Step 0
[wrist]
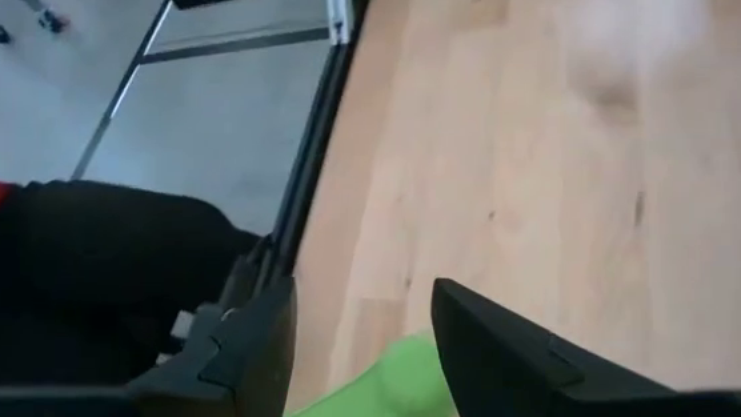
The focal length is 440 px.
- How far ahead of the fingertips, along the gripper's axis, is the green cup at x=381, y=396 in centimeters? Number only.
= 11.9
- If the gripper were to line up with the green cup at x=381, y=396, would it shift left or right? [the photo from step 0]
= right
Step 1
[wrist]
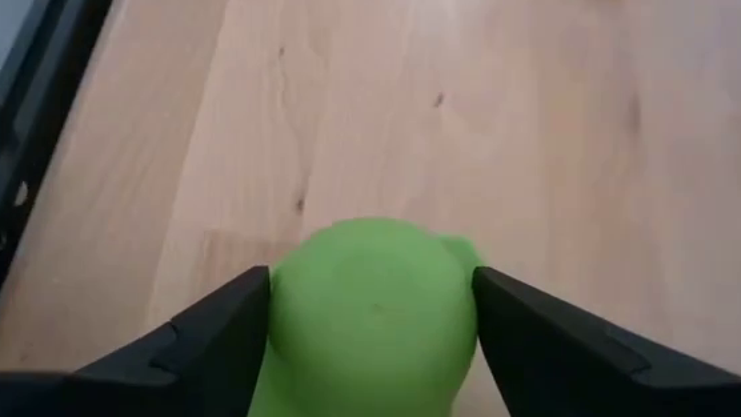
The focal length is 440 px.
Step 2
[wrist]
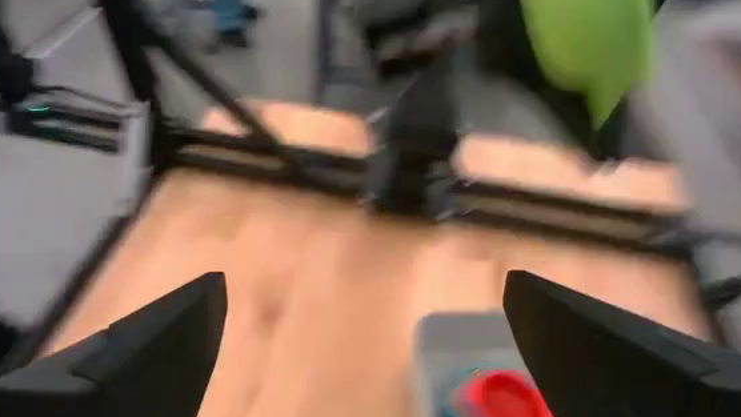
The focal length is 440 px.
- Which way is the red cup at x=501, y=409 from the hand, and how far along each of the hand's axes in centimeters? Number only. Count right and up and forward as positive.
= 14.3, -23.7, 20.6
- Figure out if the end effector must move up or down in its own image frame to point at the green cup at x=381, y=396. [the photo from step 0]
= down
